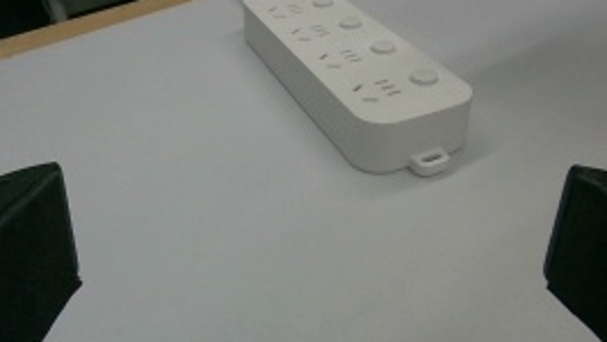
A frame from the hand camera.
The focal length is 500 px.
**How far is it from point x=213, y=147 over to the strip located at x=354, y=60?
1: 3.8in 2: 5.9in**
1

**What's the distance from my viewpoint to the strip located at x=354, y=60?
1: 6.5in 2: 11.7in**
2

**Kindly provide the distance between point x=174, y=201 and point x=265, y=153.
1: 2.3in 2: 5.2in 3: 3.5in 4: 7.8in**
1

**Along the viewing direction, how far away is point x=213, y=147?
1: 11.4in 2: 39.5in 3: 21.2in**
1

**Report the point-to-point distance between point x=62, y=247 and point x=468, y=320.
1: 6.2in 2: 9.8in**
1

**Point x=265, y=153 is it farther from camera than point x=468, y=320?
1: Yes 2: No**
1

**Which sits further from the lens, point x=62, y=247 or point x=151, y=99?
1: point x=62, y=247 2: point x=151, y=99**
2

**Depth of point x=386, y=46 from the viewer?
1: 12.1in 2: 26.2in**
1

